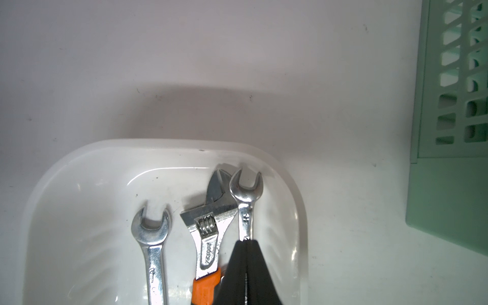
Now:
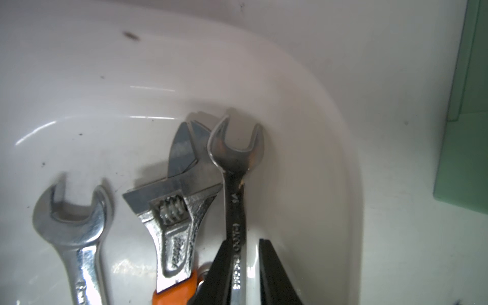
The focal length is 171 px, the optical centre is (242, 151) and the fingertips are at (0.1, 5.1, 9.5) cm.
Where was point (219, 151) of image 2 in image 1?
[236, 188]
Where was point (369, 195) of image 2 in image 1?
[347, 220]
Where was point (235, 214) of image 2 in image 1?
[246, 229]
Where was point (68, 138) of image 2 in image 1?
[150, 180]
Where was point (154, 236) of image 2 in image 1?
[196, 241]
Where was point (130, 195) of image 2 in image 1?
[184, 215]
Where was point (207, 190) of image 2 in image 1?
[228, 213]
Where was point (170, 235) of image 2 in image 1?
[205, 241]
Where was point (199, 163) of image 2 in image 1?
[223, 195]
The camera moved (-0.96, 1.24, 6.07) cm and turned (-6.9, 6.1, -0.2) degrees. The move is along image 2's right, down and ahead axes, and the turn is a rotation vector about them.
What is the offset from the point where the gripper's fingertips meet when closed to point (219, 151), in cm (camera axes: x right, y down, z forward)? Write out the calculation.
Match in image 1: (236, 188)
Lens distortion: small, but non-square pixels can throw off triangulation
Depth: about 9.8 cm
Right of the camera = (x - centre x) * depth / focal length = (219 - 242) * 9.8 / 171 = -1.3 cm
Down from the camera = (y - centre y) * depth / focal length = (151 - 151) * 9.8 / 171 = 0.0 cm
From the fingertips = (right, down, depth) - fingertips = (-1.3, 0.0, 9.8) - (0.1, 5.1, 9.5) = (-1.4, -5.1, 0.3) cm
Would the fingertips close on that exact spot? no
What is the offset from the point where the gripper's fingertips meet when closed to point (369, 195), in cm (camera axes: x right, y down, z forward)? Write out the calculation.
Match in image 1: (347, 220)
Lens distortion: small
Without the rotation = (347, 220) rotated by (6.9, -6.1, 0.2) degrees = (320, 194)
Disparity in x = 320 - 369 = -49 px
Pixels from centre = 320 - 242 = 78 px
Depth = (focal length * move right - pixels from centre * move ahead) / disparity = (171 * (-0.96) - 78 * 6.07) / (-49) = (-164.16 - 473.46) / (-49) = -637.62 / (-49) = 13.0 cm
Right of the camera: about 9.6 cm
Down from the camera: about 3.1 cm
From the fingertips = (right, down, depth) - fingertips = (9.6, 3.1, 13.0) - (0.1, 5.1, 9.5) = (9.5, -2.0, 3.5) cm
Would the fingertips close on that exact spot? no
